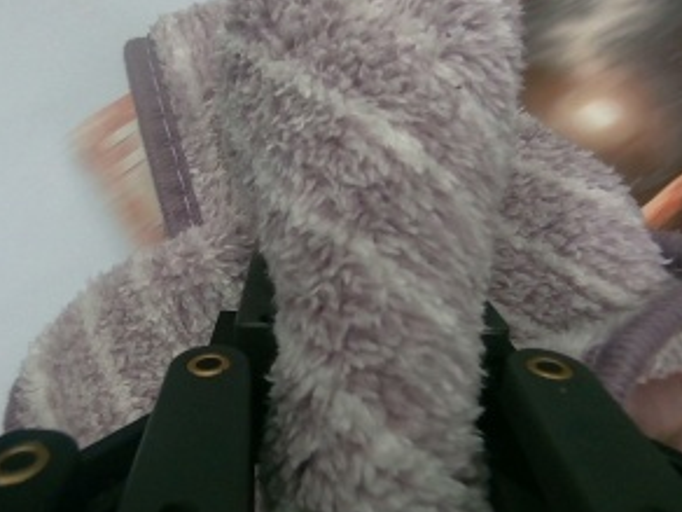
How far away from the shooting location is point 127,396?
89mm

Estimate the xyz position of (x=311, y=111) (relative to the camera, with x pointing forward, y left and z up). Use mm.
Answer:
(79, 5, 23)

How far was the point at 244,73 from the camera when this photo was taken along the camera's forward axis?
9.0cm

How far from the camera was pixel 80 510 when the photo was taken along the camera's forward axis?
0.057 metres

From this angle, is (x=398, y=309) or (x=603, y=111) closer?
(x=398, y=309)

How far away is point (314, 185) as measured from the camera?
7.6 centimetres

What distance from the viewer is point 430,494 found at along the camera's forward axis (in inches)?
2.59

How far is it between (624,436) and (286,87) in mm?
67

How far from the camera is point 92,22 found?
0.195 m

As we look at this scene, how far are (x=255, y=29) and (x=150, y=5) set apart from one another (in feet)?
0.449

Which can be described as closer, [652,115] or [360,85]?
[360,85]

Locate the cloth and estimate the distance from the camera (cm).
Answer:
(365, 211), 7.3 cm

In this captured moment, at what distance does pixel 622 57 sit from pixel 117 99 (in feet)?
0.500

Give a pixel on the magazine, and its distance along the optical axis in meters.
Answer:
(622, 106), 0.141 meters

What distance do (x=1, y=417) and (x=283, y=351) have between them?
0.097m

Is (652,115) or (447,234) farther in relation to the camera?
(652,115)

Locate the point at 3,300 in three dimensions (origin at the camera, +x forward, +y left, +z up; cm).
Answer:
(13.8, 9.8, -1.3)

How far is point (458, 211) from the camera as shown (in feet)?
0.244

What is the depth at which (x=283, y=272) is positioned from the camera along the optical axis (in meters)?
0.077
